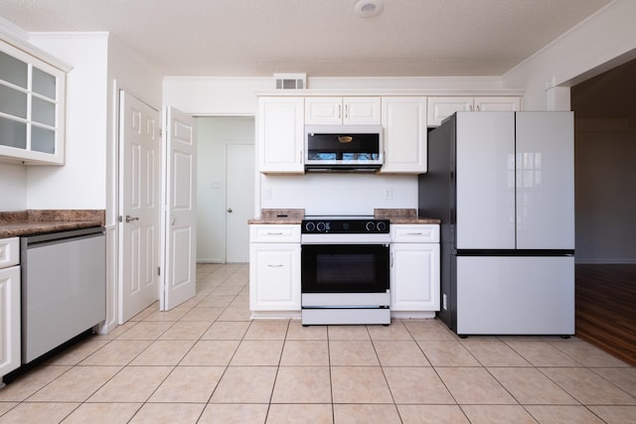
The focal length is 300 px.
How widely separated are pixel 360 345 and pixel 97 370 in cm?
174

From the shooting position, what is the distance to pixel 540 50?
276 centimetres

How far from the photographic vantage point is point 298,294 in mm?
2633

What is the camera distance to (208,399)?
1.59 metres

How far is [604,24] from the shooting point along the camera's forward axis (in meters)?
2.17

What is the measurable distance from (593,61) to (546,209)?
3.85 ft

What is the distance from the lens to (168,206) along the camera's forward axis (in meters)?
2.85

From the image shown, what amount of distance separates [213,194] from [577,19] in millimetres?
4783

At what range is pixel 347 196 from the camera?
129 inches

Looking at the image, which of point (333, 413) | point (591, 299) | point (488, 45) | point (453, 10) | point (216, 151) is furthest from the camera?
point (216, 151)

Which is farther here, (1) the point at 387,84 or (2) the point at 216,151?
(2) the point at 216,151

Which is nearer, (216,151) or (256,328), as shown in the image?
(256,328)

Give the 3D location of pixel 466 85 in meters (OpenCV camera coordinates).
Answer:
(1.66, -1.41, 3.33)

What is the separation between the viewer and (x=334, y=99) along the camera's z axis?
9.51 ft

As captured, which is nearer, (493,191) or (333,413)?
(333,413)

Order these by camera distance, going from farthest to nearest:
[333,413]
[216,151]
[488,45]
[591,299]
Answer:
[216,151] → [591,299] → [488,45] → [333,413]

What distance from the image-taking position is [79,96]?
7.91 ft

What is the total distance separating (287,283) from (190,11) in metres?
2.27

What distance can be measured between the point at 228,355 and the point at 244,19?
2497 millimetres

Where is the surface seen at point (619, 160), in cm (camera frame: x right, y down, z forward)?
(530, -91, 523)

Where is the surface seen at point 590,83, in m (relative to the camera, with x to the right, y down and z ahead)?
(3.29, -1.54, 3.58)

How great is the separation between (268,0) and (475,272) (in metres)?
2.53

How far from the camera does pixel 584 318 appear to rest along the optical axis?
8.99 feet
